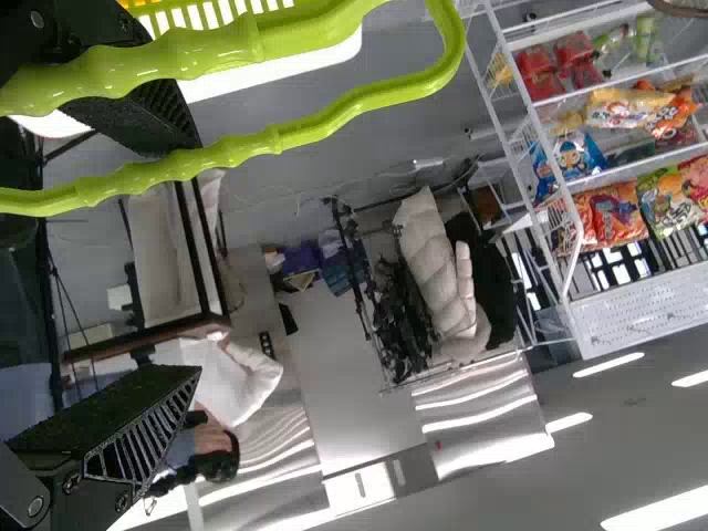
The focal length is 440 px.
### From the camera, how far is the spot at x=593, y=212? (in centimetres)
147.2 centimetres.

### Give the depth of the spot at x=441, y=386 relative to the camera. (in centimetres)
361.2 centimetres.

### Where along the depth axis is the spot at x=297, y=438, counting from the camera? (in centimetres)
357.4 centimetres.

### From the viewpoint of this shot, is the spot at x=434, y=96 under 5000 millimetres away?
Yes.

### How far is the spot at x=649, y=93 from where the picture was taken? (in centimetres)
135.8 centimetres.

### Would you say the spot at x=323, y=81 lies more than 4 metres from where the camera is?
No.

